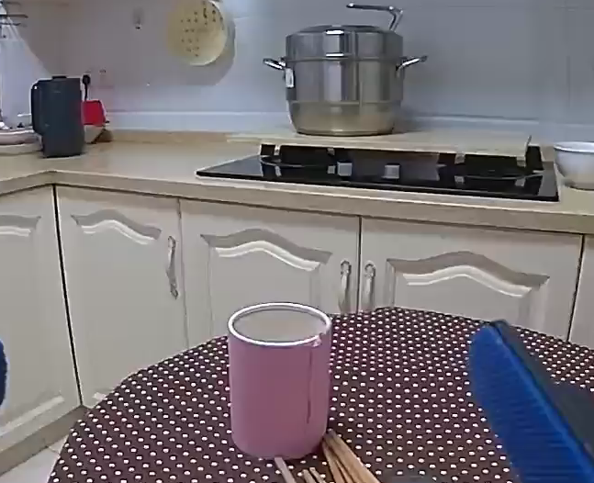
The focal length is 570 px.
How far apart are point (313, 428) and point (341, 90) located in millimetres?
906

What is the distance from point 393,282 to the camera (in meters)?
1.036

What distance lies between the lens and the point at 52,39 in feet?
6.206

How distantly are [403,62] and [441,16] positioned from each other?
1.017 ft

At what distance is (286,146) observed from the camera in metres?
1.284

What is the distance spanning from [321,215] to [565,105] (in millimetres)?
768

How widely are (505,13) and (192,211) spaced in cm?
94.6

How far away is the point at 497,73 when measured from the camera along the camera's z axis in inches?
54.40

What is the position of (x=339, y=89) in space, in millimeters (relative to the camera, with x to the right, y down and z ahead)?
(95, -328, 1204)

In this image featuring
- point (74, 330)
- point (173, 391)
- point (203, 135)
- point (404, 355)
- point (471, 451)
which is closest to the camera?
point (471, 451)

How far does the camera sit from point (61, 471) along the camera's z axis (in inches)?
15.79

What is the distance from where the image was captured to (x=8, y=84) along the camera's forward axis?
176.1 centimetres

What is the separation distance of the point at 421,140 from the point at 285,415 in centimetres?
89.9

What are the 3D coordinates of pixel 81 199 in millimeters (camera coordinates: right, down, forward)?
(-527, -96, 1318)

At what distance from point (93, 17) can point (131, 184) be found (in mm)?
1003

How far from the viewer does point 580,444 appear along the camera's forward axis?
83 mm

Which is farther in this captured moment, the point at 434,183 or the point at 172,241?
the point at 172,241

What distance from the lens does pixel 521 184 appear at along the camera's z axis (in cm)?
105.4

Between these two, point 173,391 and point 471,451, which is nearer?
point 471,451

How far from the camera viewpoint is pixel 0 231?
1.208m

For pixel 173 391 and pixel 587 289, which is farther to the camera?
pixel 587 289

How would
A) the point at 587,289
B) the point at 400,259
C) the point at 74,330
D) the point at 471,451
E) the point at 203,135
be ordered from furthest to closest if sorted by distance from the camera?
1. the point at 203,135
2. the point at 74,330
3. the point at 400,259
4. the point at 587,289
5. the point at 471,451

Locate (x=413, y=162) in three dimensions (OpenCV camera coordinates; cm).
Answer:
(23.8, -15.6, 112.5)
